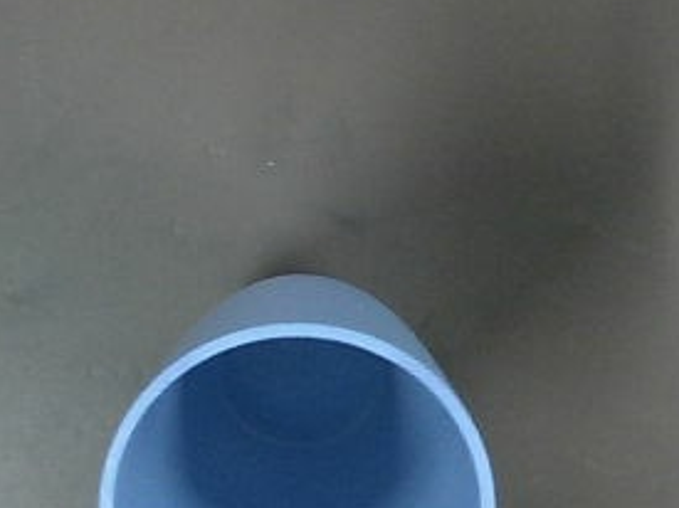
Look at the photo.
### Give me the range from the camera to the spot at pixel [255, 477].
About 31.3 centimeters

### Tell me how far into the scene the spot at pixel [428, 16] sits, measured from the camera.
About 31.5 centimeters

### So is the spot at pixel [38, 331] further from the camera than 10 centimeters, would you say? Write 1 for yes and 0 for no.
1

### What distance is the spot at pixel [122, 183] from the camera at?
About 32.1 centimeters

